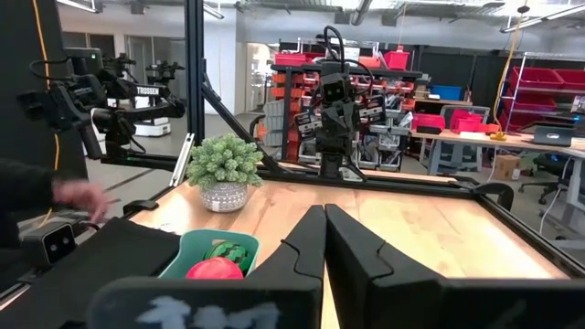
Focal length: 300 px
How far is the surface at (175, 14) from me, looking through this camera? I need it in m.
Estimated at 4.32m.
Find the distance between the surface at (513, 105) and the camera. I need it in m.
I'd say 3.37m.
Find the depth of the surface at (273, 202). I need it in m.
Roughly 0.63m from the viewpoint.
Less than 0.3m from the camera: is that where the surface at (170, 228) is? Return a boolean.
false
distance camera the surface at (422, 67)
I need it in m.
The depth is 3.61m.
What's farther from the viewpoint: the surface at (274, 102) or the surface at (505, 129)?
The surface at (505, 129) is further away.
